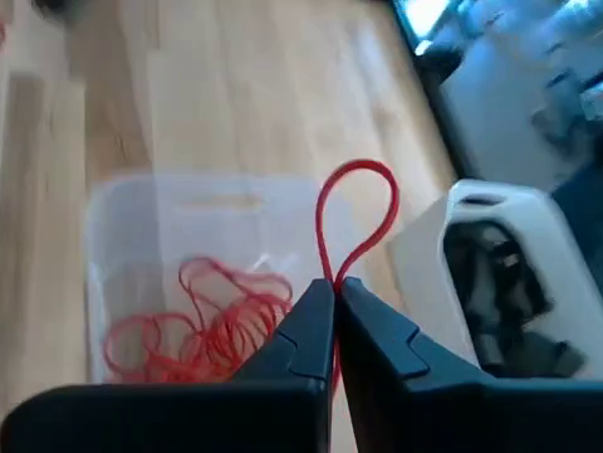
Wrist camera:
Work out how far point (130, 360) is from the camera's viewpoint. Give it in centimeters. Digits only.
22.3
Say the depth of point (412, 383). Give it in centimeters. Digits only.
5.7
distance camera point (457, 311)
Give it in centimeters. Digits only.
28.4
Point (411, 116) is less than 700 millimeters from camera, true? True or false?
true
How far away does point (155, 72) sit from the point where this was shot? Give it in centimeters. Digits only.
31.8
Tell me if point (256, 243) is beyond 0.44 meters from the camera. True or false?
false
